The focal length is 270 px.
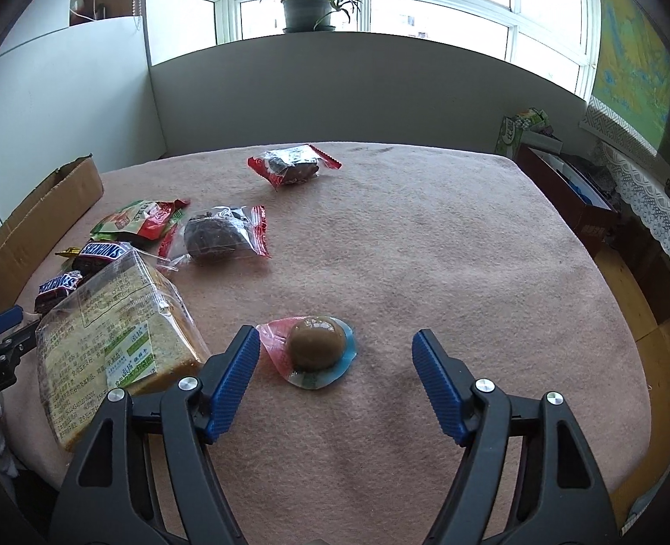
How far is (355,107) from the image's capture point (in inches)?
25.01

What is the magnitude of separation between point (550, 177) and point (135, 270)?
763mm

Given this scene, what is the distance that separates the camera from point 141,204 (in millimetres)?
198

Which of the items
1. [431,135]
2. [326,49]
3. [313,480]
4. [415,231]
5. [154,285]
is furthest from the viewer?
[431,135]

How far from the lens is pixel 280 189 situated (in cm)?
23.5

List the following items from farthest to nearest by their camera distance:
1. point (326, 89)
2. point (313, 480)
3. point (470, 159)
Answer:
point (326, 89) > point (470, 159) > point (313, 480)

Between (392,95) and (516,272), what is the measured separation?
2.169 ft

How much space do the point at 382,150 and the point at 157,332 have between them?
0.978 ft

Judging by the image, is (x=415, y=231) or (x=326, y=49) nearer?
(x=415, y=231)

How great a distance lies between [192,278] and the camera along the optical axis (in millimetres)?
161

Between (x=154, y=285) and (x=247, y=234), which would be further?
(x=247, y=234)

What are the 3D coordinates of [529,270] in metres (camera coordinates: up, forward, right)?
(0.000, 0.161, 0.146)

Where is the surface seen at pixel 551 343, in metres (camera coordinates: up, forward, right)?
(-0.045, 0.119, 0.133)

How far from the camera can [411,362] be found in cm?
12.2

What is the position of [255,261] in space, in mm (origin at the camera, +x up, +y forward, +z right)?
(7, 173, -54)

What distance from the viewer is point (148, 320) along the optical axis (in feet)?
0.322

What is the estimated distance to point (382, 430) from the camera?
0.100 meters

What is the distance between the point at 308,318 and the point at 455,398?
79mm

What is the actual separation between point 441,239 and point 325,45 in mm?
653

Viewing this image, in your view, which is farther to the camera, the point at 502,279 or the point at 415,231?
the point at 415,231

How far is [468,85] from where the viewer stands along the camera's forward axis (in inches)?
21.74

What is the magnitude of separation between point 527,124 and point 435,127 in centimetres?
28.8

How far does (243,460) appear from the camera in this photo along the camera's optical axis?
0.089 m
